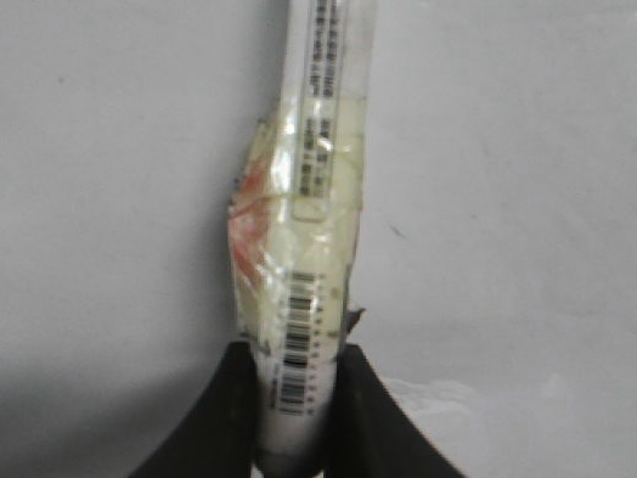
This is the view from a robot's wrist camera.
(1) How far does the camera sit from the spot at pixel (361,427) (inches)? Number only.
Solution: 3.4
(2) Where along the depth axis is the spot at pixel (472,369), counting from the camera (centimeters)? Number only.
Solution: 15.5
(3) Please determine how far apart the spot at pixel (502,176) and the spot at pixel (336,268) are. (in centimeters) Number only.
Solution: 5.6
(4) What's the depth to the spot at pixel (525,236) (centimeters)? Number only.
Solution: 14.3
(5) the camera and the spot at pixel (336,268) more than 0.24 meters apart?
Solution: No
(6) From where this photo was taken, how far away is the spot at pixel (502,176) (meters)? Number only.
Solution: 0.136
